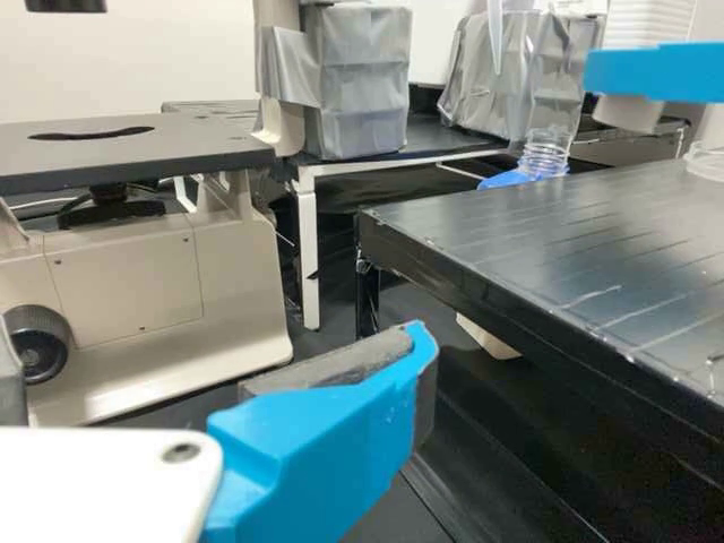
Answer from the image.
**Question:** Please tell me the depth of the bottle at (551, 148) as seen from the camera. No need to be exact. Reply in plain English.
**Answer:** The camera sees the bottle at (551, 148) at a depth of 39 centimetres.

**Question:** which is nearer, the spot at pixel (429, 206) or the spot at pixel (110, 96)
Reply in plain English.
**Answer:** Between the spot at pixel (429, 206) and the spot at pixel (110, 96), the lens is nearest to the spot at pixel (429, 206).

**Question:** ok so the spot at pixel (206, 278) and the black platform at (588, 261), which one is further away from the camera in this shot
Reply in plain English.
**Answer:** Of the spot at pixel (206, 278) and the black platform at (588, 261), the one sitting further away is the spot at pixel (206, 278).

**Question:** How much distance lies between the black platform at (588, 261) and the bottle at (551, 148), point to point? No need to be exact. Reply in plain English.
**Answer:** A straight line from the black platform at (588, 261) to the bottle at (551, 148) would be 19 centimetres long.

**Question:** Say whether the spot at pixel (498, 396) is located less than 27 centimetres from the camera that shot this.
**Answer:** no

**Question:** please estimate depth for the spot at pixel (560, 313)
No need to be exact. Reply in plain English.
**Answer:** Measured from the camera, the spot at pixel (560, 313) is 18 centimetres away.

